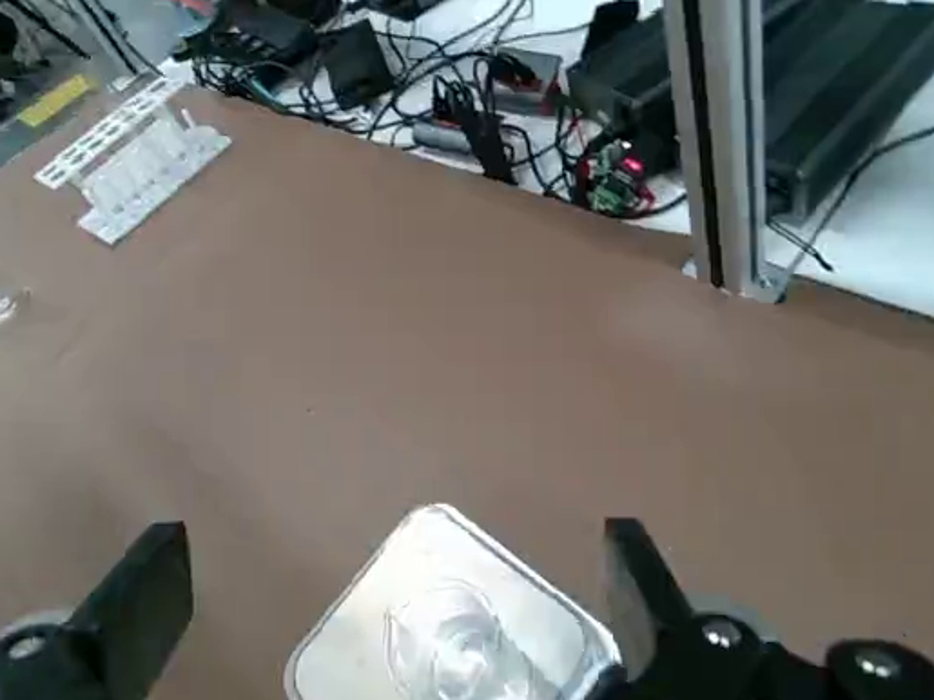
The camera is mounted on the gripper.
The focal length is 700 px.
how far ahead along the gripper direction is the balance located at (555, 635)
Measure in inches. 8.4 in
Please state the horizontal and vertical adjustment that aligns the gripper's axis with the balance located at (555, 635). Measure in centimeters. right by 7.1 cm and down by 17.1 cm
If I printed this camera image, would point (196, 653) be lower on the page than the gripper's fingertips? yes
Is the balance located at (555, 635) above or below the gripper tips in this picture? below
